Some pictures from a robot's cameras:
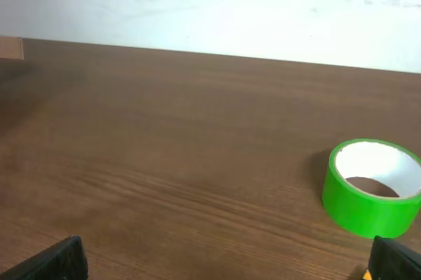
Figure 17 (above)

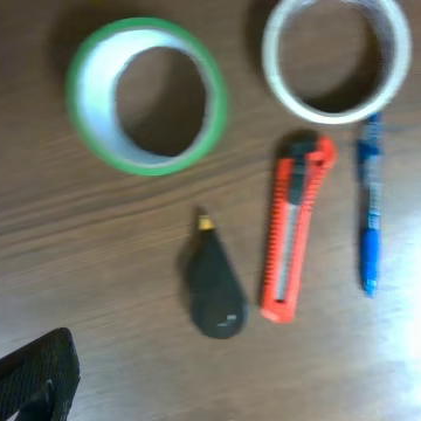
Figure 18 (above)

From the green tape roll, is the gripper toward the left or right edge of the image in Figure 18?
Right.
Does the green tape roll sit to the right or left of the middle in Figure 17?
Right.
